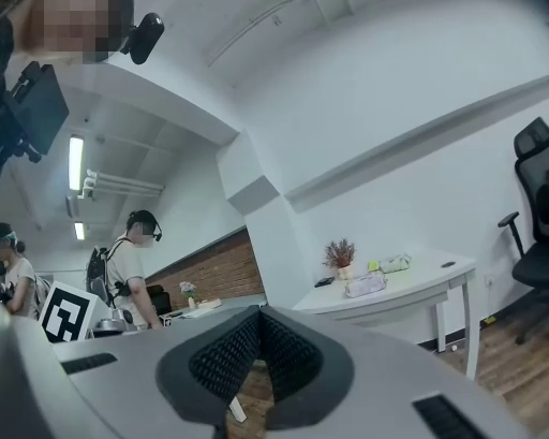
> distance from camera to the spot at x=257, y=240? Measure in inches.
53.0 inches, roughly.
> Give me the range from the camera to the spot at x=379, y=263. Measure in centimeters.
Maybe 97.8 centimeters.
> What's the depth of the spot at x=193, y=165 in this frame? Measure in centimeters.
Around 210.7 centimeters.
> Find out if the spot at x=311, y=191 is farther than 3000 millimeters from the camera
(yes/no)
no
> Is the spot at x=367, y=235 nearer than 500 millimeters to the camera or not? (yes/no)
no
